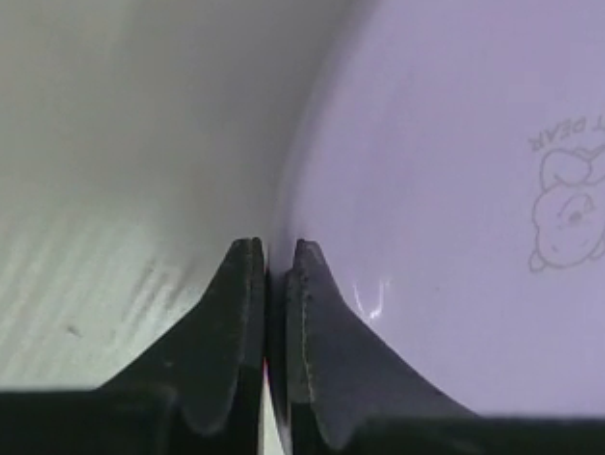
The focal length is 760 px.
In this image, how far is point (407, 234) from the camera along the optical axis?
0.17m

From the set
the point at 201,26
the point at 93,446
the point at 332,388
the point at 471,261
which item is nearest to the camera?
the point at 93,446

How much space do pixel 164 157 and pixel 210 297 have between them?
53 millimetres

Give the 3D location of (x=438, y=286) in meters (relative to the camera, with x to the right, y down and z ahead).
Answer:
(0.031, 0.013, 0.176)

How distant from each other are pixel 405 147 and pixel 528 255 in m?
0.05

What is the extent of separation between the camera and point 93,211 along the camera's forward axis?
15.5 centimetres

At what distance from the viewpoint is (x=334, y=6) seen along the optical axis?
158 mm

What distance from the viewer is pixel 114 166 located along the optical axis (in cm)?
15.3

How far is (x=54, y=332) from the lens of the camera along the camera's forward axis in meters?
0.16

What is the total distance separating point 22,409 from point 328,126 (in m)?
0.12

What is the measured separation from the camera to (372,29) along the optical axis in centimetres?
15.0

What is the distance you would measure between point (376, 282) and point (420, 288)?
12 mm

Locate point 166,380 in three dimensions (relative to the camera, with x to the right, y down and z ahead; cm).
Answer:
(-1.5, 1.6, 8.2)

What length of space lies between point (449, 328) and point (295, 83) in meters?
0.07

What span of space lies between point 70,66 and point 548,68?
102 mm

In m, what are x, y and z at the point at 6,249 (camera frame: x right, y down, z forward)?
(-0.060, 0.004, 0.151)

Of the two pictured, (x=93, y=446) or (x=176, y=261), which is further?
(x=176, y=261)

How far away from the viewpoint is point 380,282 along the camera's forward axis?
0.554 feet

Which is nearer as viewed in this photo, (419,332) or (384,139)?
(384,139)

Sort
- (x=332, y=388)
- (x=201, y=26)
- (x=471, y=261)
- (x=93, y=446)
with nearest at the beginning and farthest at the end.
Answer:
(x=93, y=446) → (x=332, y=388) → (x=201, y=26) → (x=471, y=261)

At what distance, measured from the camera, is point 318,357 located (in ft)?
0.29

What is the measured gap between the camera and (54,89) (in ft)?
0.47

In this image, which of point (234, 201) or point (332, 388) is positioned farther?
point (234, 201)
